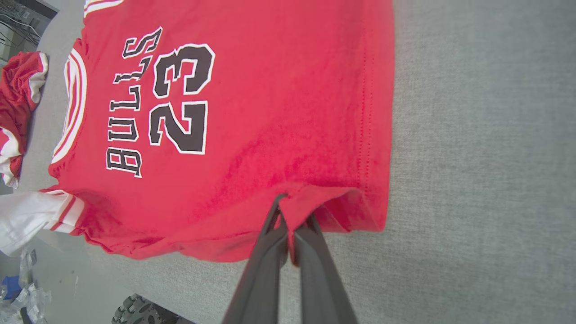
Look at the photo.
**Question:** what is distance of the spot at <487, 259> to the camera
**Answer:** around 97 mm

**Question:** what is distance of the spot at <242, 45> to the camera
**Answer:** around 159 mm

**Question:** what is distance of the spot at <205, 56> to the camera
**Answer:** around 172 mm

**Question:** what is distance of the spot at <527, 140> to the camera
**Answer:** around 95 mm

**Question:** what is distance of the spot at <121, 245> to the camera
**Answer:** around 191 mm

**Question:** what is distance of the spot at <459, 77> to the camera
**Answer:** around 109 mm

